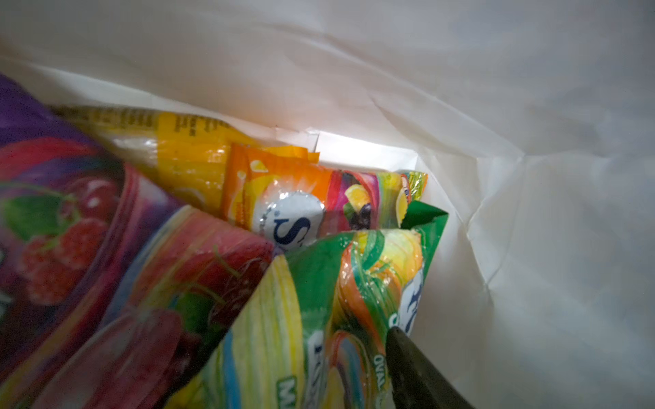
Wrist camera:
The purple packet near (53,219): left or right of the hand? Left
